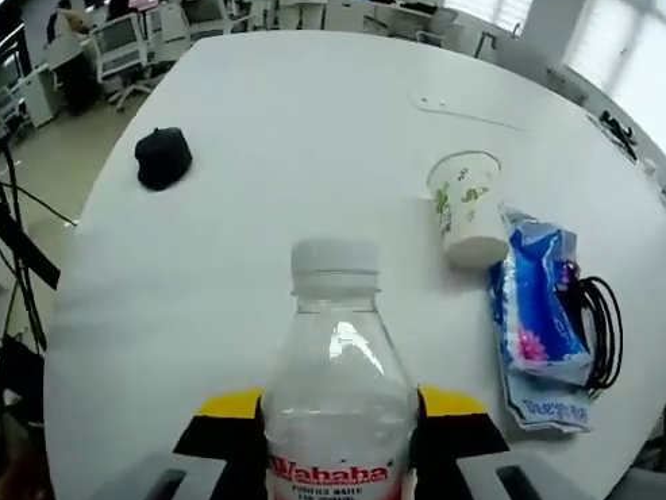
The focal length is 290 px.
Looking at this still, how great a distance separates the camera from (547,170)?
0.366 meters

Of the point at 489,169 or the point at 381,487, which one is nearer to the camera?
the point at 381,487

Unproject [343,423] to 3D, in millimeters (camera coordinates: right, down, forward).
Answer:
(3, 47, 68)

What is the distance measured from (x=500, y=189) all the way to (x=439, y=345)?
0.437 feet

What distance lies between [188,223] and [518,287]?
280 millimetres

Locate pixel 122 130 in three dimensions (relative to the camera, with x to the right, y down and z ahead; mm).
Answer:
(-1618, -940, 1612)

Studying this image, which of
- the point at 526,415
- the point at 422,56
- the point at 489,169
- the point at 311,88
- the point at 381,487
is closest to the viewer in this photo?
the point at 381,487

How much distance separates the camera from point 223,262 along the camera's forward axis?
207mm

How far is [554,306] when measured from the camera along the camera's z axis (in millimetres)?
173

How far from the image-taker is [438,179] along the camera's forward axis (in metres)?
0.229

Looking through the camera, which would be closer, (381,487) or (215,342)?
(381,487)

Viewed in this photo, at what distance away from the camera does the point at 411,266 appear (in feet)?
0.728

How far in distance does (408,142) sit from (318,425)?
334mm

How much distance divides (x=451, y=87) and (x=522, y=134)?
183 millimetres

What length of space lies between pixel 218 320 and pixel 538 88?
134.8cm

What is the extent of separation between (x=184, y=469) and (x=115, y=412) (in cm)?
14.8

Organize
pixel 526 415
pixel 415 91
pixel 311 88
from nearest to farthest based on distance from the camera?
pixel 526 415 < pixel 311 88 < pixel 415 91

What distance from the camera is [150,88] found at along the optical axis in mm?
1917

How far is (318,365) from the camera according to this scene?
7.5 cm

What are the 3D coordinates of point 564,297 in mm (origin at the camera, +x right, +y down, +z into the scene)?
(203, 39, 188)

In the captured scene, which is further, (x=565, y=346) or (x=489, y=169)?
(x=489, y=169)

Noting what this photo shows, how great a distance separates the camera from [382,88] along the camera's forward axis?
0.432 m

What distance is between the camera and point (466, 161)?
0.211 metres
